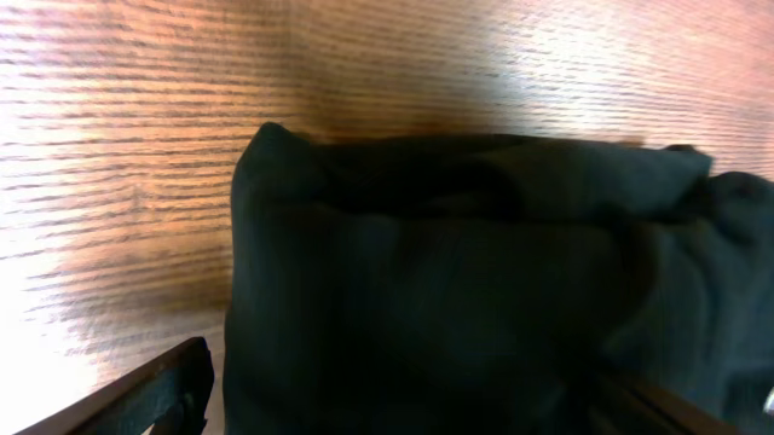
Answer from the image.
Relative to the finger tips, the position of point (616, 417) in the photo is lower.
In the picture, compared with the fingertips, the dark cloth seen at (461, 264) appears higher.
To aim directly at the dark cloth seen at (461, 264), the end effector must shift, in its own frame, up.
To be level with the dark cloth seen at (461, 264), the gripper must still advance 7 millimeters.
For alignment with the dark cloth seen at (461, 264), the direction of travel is right.
